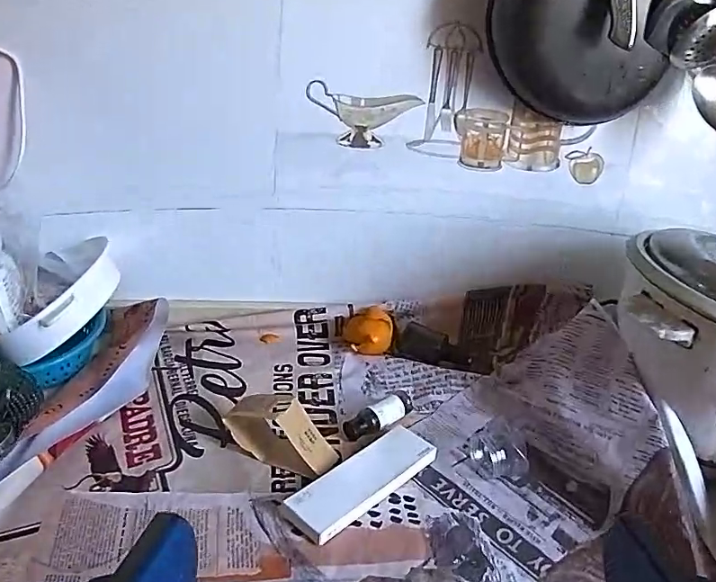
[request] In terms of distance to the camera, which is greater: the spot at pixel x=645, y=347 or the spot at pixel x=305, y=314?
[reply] the spot at pixel x=305, y=314
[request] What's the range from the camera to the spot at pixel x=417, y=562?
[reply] 40.2 cm
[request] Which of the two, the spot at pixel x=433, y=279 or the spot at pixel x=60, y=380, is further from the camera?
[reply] the spot at pixel x=433, y=279
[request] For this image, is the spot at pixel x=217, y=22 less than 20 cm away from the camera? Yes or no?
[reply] no
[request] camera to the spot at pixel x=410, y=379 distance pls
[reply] 62.8 cm
